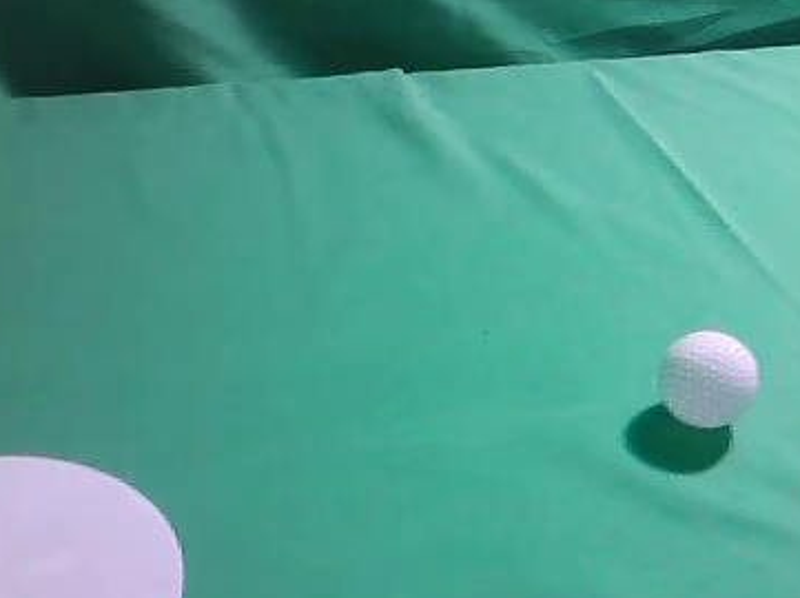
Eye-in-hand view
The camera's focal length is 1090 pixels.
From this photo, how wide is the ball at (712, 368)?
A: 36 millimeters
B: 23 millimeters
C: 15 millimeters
A
